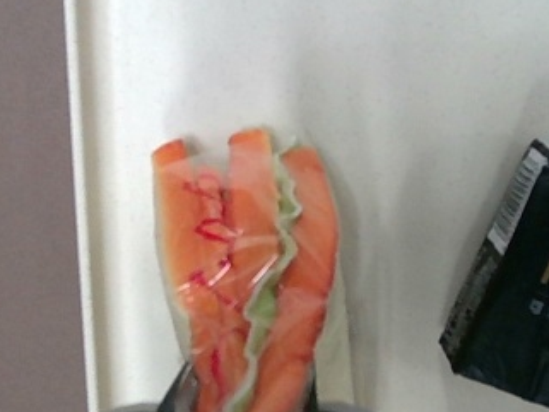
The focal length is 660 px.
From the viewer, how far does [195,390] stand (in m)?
0.13

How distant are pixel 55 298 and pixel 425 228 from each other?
0.12 meters

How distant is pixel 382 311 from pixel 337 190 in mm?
44

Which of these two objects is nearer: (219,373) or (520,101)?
(219,373)

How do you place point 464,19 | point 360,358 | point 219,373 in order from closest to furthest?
point 219,373
point 464,19
point 360,358

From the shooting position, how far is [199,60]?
0.20 m

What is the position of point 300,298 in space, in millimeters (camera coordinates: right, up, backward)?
(6, -21, -157)

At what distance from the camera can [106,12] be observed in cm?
20.0

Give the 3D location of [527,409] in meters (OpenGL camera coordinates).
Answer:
(0.086, -0.069, -0.228)

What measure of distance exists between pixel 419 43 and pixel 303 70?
0.121ft

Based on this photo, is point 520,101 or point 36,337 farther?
point 36,337

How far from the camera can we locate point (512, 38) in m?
0.20

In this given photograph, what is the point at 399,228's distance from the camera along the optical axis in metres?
0.21

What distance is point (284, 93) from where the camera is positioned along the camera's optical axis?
0.20 meters

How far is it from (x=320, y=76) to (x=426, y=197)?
5.2cm

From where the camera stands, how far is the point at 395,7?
0.20m

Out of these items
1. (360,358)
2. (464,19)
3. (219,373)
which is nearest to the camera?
(219,373)

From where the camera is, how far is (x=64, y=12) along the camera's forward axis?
203mm

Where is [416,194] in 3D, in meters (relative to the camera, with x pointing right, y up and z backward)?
(0.046, 0.004, -0.211)

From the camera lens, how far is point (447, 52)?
19.9 centimetres

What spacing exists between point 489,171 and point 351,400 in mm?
89

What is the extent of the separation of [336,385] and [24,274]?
0.360 ft

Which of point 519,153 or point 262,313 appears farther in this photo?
point 519,153
